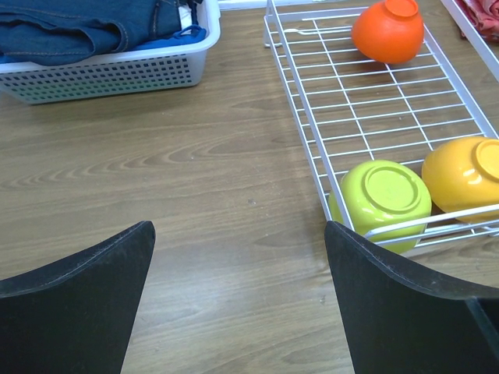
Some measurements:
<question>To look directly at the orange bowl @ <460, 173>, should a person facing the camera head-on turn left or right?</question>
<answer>Left.</answer>
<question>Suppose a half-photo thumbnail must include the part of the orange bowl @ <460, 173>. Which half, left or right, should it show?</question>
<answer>Right.</answer>
